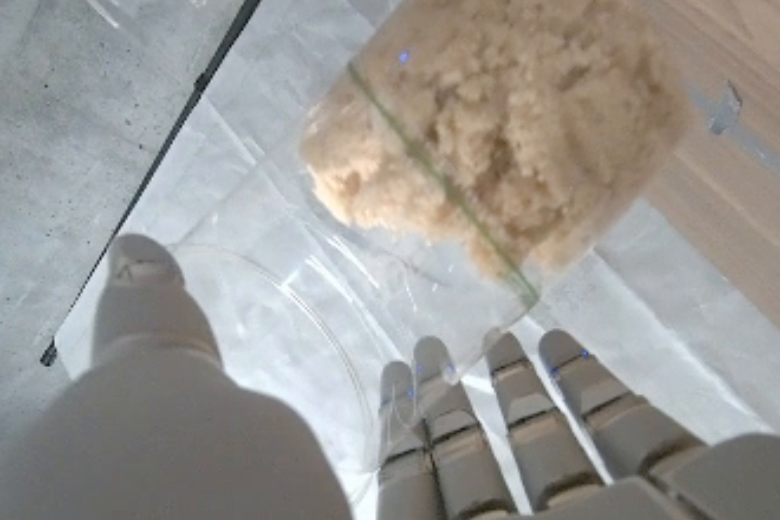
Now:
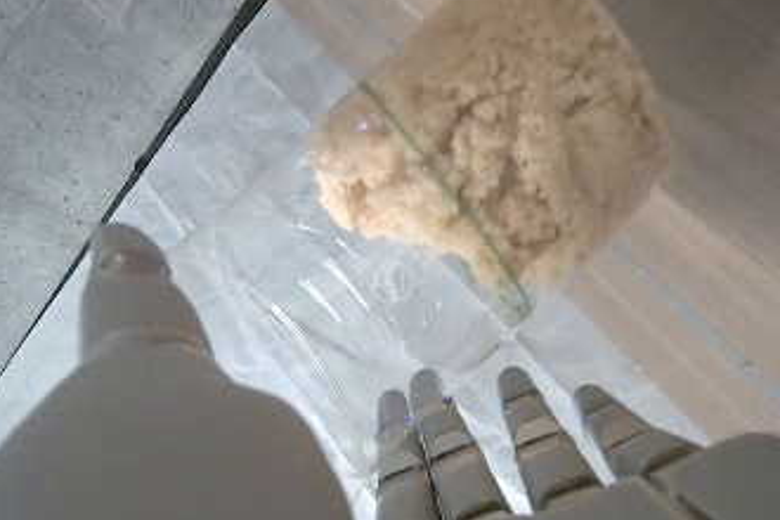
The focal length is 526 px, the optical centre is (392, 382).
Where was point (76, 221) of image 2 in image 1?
[138, 145]
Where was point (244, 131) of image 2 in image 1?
[305, 42]
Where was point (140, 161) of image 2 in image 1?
[201, 80]
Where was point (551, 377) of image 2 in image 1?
[629, 292]
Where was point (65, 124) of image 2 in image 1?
[126, 42]
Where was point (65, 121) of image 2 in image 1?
[126, 40]
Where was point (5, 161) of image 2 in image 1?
[72, 84]
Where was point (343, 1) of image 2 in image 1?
out of view
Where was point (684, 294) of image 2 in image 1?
out of view
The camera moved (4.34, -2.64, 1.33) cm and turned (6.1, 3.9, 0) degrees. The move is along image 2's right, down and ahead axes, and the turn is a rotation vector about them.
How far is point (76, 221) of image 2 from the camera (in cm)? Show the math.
Same point in image 1: (138, 145)
Lens distortion: small, but non-square pixels can throw off triangulation
Depth ~ 100.1 cm
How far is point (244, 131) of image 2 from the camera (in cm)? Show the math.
Same point in image 1: (305, 42)
Lens distortion: small, but non-square pixels can throw off triangulation
Depth ~ 81.5 cm
